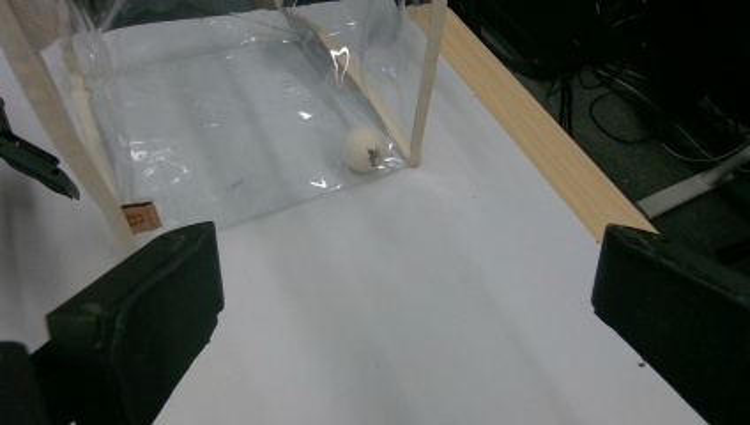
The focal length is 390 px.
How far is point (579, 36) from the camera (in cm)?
143.9
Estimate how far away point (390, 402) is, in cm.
25.2
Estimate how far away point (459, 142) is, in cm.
39.0
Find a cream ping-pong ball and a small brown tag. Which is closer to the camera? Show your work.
Cream ping-pong ball: at (365, 144), depth ~ 33.6 cm
Small brown tag: at (142, 215), depth ~ 24.3 cm
Comparison: 24.3 < 33.6
Answer: small brown tag
